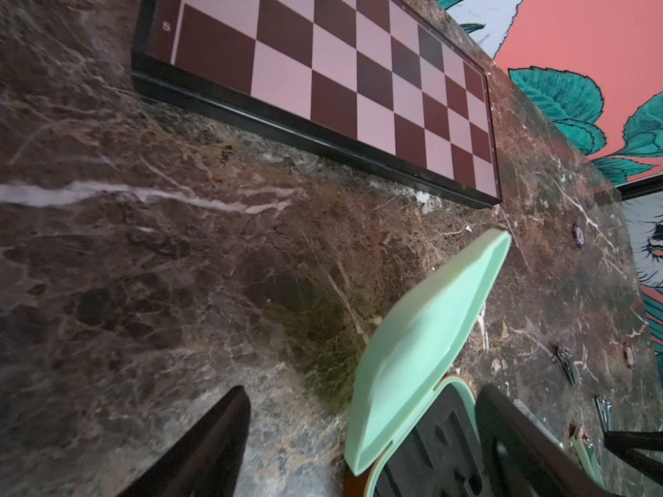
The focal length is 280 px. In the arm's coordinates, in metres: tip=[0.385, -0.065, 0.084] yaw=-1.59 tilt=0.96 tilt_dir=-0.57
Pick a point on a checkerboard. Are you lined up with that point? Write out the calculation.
Checkerboard: at (349, 63)
Where the gripper would land, going straight down: (284, 376)
Error right in the picture ≈ 0.015 m
Error up in the picture ≈ 0.176 m
Picture right, in the arm's axes = (cos(yaw), sin(yaw)) = (cos(-1.59), sin(-1.59)) = (-0.019, -1.000)
Picture up, in the arm's axes = (-sin(yaw), cos(yaw)) = (1.000, -0.019)
Move = error right · picture right + error up · picture up = 0.015 · (-0.019, -1.000) + 0.176 · (1.000, -0.019) = (0.176, -0.018) m
Target = tip + move = (0.385, -0.065) + (0.176, -0.018) = (0.561, -0.083) m
Length of the move = √(0.176² + (-0.018)²) = 0.177 m
Lined up (within 0.02 m)? 0.177 ≥ 0.02, so no
